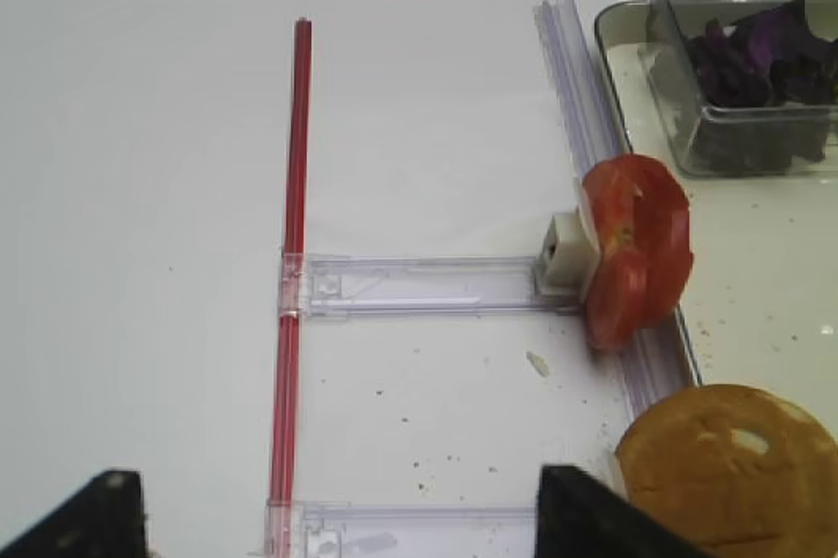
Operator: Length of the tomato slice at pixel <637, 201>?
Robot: Judging from the image, the tomato slice at pixel <637, 201> is about 8.3 cm long.
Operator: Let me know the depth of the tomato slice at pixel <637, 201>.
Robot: From where the picture was taken, the tomato slice at pixel <637, 201> is about 35.8 cm away.
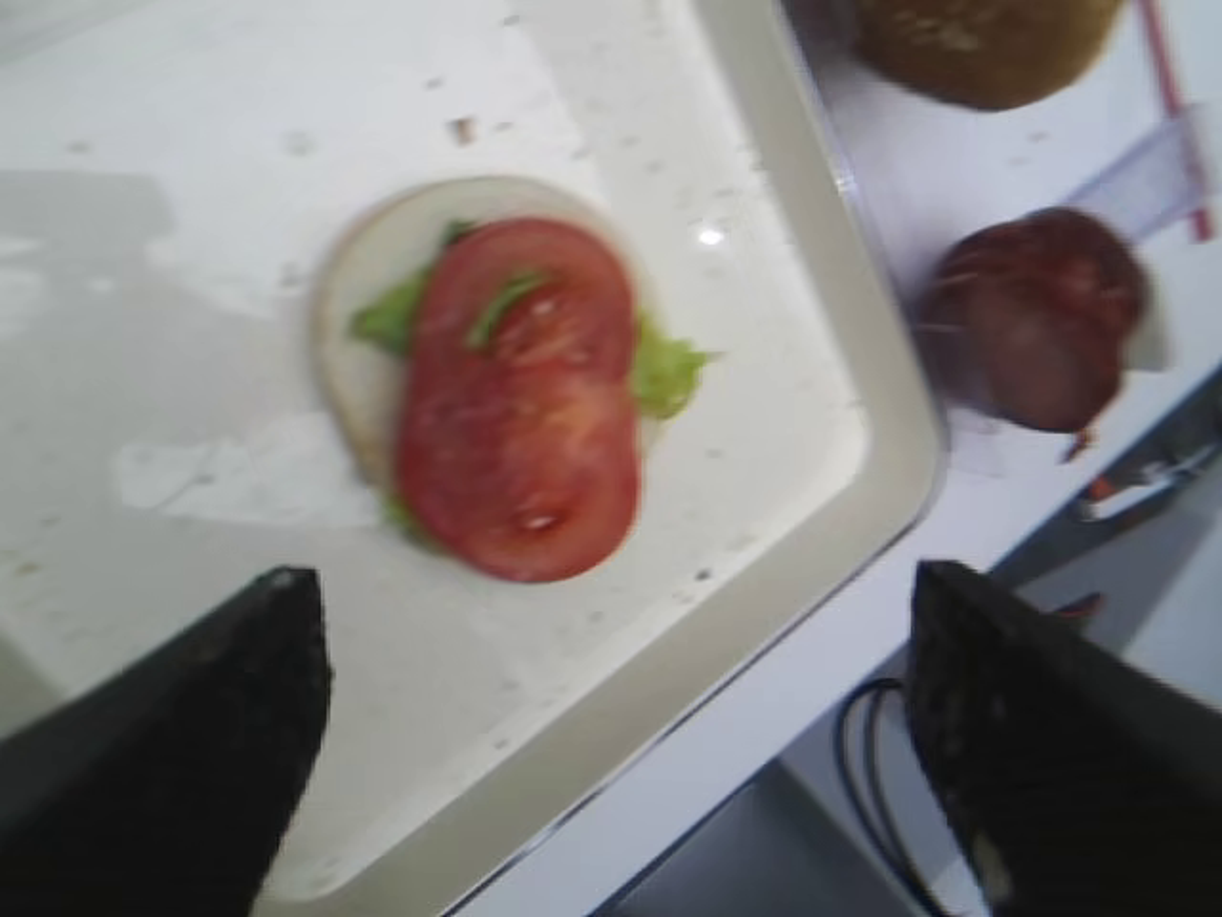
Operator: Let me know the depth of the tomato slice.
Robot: From where the picture was taken, the tomato slice is about 22.5 cm away.
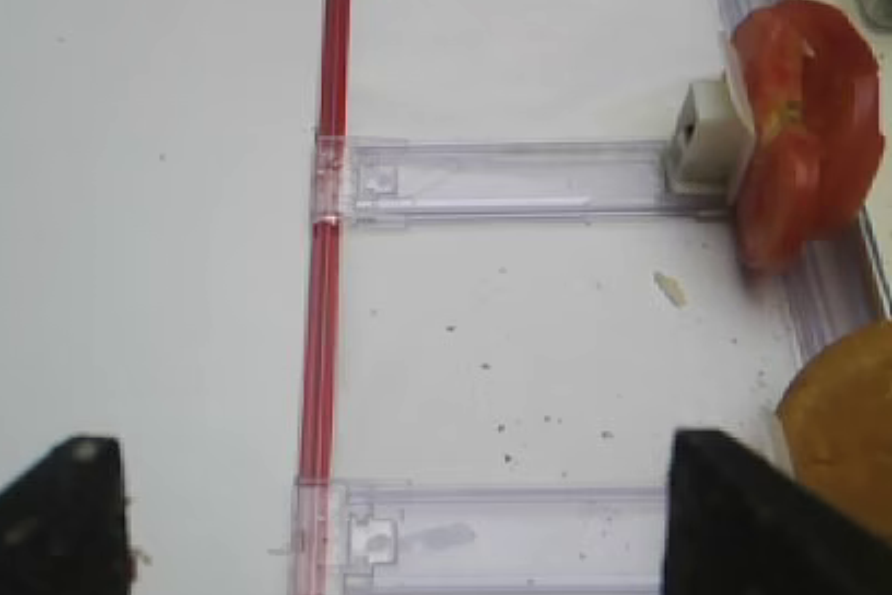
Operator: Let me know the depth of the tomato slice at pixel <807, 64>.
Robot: From where the picture was taken, the tomato slice at pixel <807, 64> is about 35.7 cm away.
